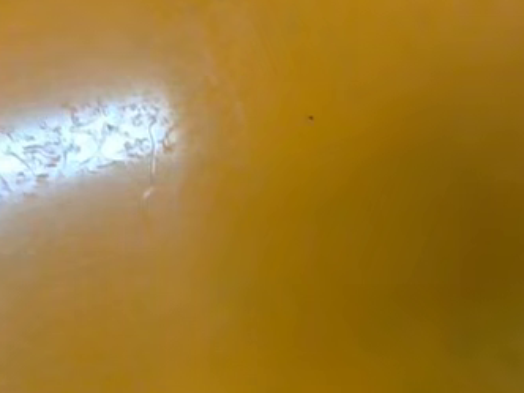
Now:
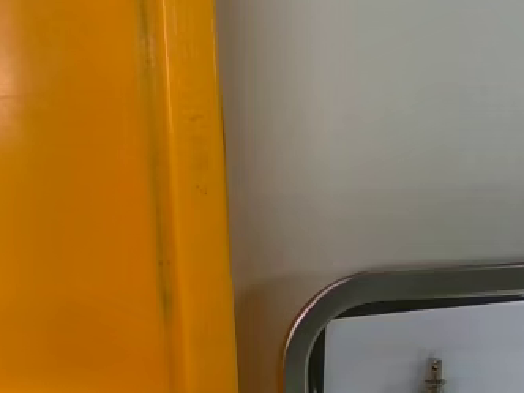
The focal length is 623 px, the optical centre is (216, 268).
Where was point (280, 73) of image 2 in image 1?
out of view
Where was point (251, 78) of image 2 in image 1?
out of view
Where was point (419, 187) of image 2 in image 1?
out of view
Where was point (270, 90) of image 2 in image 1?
out of view
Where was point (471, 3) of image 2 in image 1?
out of view
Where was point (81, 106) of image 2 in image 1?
out of view
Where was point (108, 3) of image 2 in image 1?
out of view
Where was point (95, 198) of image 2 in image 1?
out of view
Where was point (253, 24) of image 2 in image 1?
out of view
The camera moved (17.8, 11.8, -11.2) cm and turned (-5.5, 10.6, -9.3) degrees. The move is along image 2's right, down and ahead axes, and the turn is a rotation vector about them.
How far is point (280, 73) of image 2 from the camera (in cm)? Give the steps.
In image 1: out of view, so can't triangulate
Estimated depth ≈ 24.5 cm
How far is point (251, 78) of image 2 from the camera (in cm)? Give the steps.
In image 1: out of view, so can't triangulate
Estimated depth ≈ 24.4 cm
